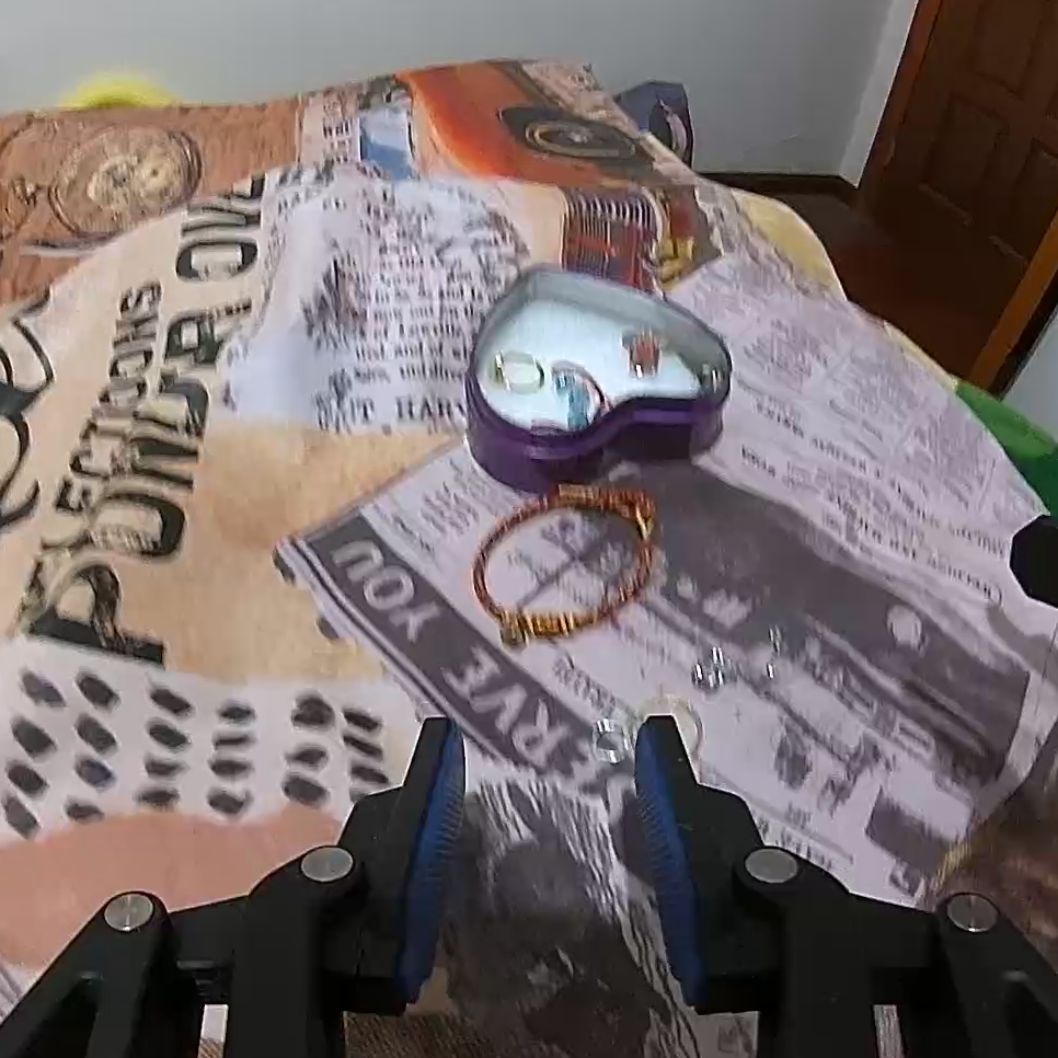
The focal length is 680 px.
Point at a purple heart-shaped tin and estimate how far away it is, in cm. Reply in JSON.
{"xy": [596, 436], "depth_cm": 22.8}
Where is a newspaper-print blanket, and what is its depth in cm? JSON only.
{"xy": [114, 521], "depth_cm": 16.9}
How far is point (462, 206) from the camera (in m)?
0.31
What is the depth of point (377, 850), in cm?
8.2
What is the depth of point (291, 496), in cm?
22.1
